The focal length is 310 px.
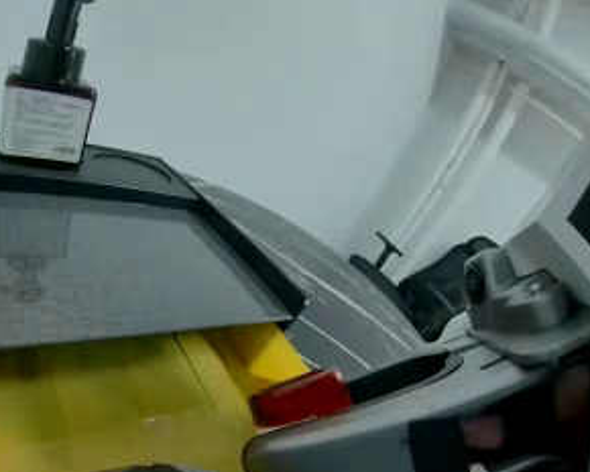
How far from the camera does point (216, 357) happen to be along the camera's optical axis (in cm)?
21.3

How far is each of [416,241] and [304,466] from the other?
2.662 meters

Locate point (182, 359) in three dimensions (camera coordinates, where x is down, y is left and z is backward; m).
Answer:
(0.084, 0.073, -0.190)

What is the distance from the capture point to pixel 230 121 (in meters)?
0.824

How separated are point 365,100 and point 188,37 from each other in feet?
2.925

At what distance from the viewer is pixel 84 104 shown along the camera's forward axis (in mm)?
188

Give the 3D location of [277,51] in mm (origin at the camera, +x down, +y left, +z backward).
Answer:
(-501, 14, -844)

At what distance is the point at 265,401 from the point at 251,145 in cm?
88.6

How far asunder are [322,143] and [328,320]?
950 millimetres

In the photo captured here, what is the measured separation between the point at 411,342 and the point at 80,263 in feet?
1.718

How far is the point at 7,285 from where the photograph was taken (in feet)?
0.306

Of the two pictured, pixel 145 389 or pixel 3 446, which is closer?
pixel 3 446

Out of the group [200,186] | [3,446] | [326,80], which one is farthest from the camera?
[326,80]

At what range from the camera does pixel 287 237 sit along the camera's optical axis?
2.023ft

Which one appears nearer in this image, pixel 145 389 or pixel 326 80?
pixel 145 389

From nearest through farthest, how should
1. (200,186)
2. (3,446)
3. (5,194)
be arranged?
(3,446), (5,194), (200,186)

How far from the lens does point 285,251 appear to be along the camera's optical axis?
0.538 meters

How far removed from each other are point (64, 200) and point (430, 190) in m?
2.705

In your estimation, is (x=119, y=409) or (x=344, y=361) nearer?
(x=119, y=409)

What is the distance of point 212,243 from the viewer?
9.72 inches

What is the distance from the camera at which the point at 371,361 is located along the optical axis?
14.87 inches

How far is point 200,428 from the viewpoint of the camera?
0.152 m

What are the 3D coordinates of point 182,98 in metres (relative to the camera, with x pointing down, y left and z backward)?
(-0.323, 0.230, -0.669)
